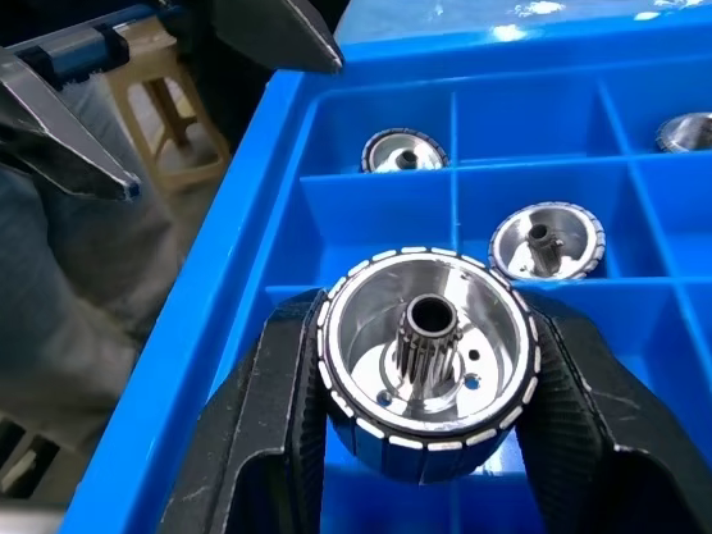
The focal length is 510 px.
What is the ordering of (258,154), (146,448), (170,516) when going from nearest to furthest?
(170,516), (146,448), (258,154)

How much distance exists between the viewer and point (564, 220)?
159mm

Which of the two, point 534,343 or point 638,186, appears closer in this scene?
point 534,343

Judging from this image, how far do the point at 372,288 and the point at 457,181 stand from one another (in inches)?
3.74

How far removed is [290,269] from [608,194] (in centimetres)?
10.8

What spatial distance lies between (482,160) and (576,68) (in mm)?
49

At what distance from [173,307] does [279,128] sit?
3.00 inches

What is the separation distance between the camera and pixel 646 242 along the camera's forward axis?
0.476 ft

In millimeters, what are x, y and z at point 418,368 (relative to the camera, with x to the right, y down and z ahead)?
(9, 15, 75)

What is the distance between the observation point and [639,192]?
0.152 m

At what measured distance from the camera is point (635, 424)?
0.204 ft

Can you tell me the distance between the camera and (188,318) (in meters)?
0.126

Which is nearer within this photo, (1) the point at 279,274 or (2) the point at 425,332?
(2) the point at 425,332

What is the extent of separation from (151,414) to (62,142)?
6.0 cm

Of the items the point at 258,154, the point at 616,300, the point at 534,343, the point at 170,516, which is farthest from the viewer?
the point at 258,154

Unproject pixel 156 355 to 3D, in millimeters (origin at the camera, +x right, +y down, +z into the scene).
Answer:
(-48, 21, 121)

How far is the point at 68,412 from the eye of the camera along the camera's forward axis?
27.83 inches

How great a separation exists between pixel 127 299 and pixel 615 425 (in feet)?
2.538

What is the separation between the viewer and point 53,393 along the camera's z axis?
65.6 centimetres

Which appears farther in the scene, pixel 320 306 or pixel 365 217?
pixel 365 217

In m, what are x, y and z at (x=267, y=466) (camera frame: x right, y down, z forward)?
(-0.011, 0.024, 0.061)

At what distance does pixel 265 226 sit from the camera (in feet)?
0.504

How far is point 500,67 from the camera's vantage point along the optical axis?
0.188 meters
